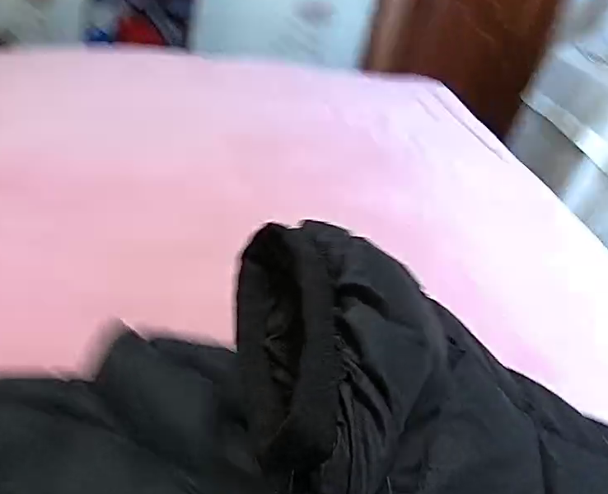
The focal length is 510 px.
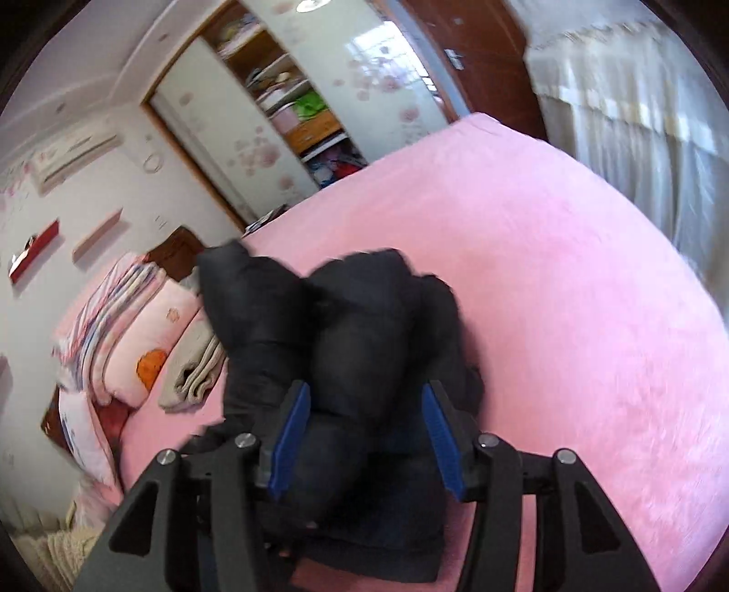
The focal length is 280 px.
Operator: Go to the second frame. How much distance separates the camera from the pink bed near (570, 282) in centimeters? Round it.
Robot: 24
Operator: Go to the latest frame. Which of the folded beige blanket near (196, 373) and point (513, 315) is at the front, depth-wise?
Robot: point (513, 315)
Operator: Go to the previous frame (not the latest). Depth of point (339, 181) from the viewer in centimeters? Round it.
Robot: 70
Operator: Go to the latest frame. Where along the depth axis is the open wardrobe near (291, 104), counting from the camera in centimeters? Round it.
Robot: 162
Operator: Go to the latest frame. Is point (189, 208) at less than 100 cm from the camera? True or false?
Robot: False
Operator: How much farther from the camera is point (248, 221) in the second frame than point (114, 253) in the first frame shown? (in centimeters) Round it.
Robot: 178
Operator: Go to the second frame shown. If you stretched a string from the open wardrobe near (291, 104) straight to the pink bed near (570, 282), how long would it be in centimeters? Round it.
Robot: 219
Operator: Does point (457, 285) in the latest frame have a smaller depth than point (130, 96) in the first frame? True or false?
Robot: True
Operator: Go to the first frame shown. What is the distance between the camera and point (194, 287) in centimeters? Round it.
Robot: 46
